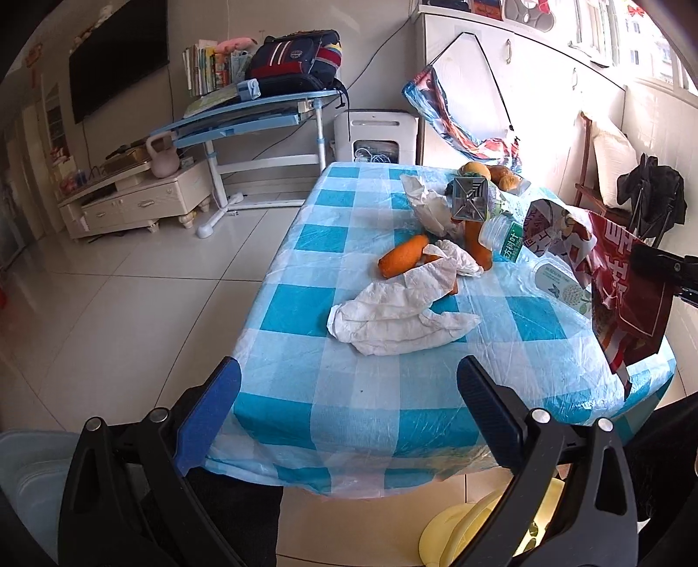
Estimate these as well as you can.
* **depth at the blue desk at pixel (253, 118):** 0.84 m
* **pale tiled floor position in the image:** (144, 279)
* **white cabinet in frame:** yes
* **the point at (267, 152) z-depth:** 1.31 m
